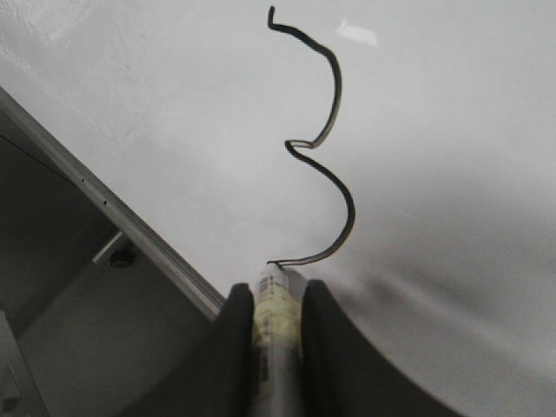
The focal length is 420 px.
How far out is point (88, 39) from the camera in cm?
27.0

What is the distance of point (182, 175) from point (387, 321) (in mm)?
136

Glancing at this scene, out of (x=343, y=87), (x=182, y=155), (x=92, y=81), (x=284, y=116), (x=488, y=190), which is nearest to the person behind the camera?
(x=488, y=190)

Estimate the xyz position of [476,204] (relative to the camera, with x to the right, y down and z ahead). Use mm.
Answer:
(65, 2, 143)

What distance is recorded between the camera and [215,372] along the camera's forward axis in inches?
2.90

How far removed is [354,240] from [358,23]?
0.08m

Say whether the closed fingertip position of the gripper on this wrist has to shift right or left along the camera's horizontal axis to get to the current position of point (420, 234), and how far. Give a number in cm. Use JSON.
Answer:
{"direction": "right", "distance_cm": 5.1}

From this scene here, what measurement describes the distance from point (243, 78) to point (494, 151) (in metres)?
0.11

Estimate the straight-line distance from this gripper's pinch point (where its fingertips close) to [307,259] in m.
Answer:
0.08

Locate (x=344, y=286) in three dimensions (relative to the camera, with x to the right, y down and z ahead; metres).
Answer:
(0.028, 0.039, 0.190)

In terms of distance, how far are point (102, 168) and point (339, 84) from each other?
205 millimetres

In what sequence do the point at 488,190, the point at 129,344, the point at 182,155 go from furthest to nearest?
the point at 129,344
the point at 182,155
the point at 488,190

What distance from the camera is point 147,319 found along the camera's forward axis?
1.21 meters

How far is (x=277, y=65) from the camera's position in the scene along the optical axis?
179mm

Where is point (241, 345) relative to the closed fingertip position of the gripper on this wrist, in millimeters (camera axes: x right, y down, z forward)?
(-8, -4, -35)

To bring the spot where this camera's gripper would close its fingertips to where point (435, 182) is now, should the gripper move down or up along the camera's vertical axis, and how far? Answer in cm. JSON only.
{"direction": "up", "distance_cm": 3.8}

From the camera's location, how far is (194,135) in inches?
8.90

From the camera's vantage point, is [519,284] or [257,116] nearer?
[519,284]

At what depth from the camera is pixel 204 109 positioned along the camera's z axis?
215 mm

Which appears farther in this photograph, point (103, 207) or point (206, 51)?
point (103, 207)

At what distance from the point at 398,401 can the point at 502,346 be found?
10.8 cm

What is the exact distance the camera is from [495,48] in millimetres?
127

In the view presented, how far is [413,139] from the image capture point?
150mm

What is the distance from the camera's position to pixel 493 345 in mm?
154

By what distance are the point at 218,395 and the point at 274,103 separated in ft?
0.46

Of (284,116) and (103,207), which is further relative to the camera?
(103,207)

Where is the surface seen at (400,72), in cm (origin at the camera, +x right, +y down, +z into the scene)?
(4.1, -4.4, 14.7)
